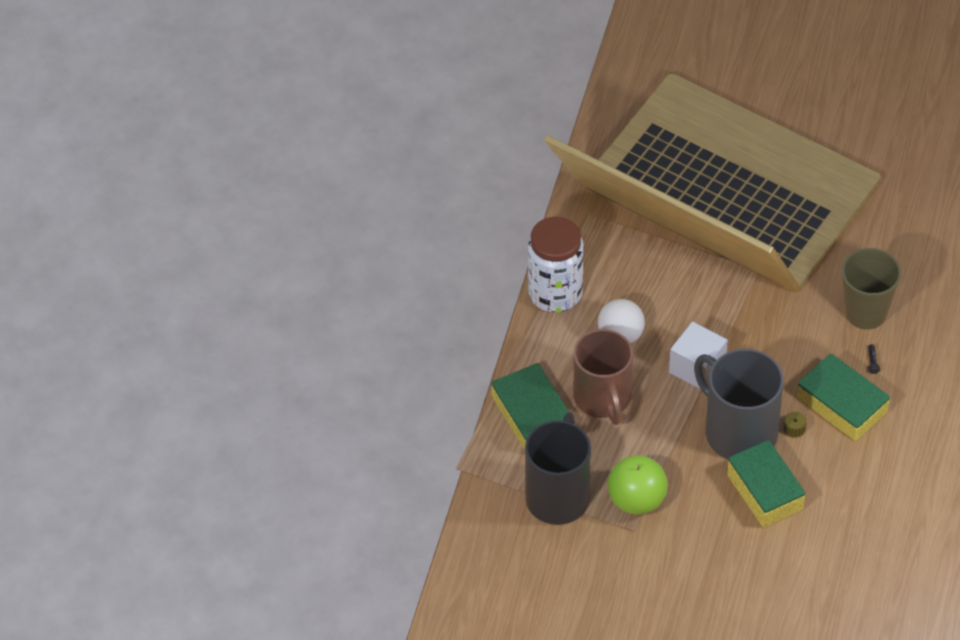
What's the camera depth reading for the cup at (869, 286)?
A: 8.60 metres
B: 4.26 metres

B

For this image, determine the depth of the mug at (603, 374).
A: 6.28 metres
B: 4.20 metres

B

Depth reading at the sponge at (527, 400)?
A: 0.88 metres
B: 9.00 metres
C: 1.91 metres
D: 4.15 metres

D

